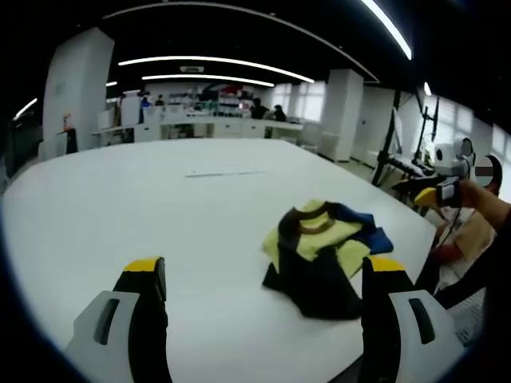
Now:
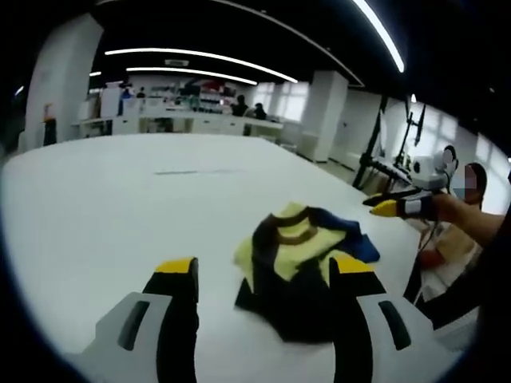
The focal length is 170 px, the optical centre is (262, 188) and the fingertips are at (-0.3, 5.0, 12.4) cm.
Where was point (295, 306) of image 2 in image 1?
[313, 285]
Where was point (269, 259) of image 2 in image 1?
[292, 245]
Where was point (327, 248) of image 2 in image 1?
[344, 238]
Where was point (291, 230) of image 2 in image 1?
[311, 223]
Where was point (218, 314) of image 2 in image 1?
[245, 293]
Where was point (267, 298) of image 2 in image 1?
[290, 279]
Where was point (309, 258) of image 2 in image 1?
[327, 245]
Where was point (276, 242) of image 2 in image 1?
[298, 232]
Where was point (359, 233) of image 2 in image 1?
[373, 225]
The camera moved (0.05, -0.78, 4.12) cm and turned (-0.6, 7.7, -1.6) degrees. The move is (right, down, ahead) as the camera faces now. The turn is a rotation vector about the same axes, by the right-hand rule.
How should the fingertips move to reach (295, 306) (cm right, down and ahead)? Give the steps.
Same point in image 1: (313, 285)
Lens distortion: too large to triangulate
Depth by eye ≈ 16.1 cm
Right of the camera ≈ 3.8 cm
Down from the camera ≈ 13.8 cm
Offset = (right, down, depth) - fingertips = (3.8, 13.8, 16.1) - (-0.3, 5.0, 12.4) = (4.1, 8.8, 3.7) cm
Between the fingers? no
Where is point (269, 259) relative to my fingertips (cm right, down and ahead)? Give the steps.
Same point in image 1: (292, 245)
Lens distortion: too large to triangulate
Depth by eye ≈ 20.6 cm
Right of the camera ≈ 0.9 cm
Down from the camera ≈ 9.3 cm
Offset = (right, down, depth) - fingertips = (0.9, 9.3, 20.6) - (-0.3, 5.0, 12.4) = (1.2, 4.3, 8.2) cm
Between the fingers? no
